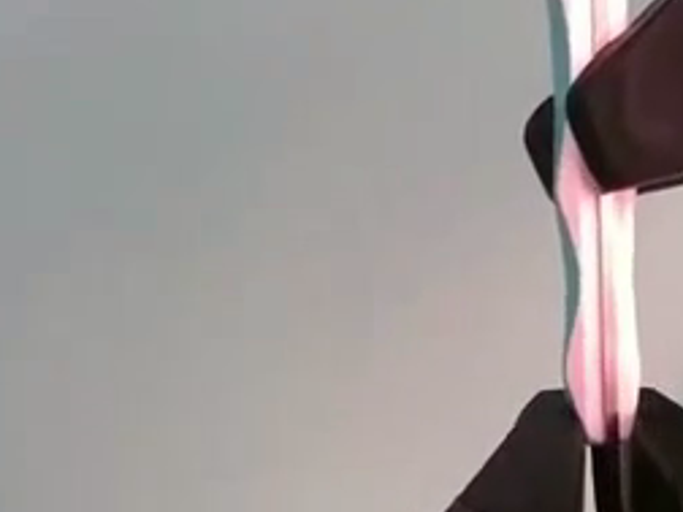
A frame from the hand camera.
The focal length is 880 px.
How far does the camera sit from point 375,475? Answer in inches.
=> It's 9.7 inches away.
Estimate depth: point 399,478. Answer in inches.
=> The camera is 10.0 inches from point 399,478.
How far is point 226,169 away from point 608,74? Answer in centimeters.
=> Estimated: 12.9 centimeters.
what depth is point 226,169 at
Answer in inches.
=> Approximately 8.4 inches.
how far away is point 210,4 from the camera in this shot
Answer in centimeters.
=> Maybe 20.9 centimeters.
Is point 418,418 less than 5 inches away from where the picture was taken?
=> No.
